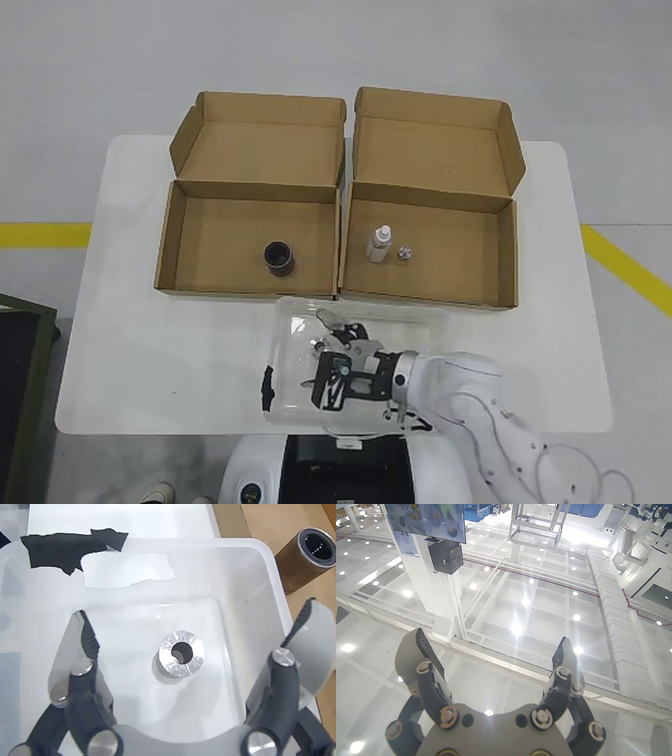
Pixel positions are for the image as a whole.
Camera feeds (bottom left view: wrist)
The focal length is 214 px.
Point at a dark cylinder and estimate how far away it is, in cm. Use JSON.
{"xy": [307, 557], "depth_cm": 20.6}
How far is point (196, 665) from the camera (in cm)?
17.2
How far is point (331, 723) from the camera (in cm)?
21.9
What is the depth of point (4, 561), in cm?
13.2
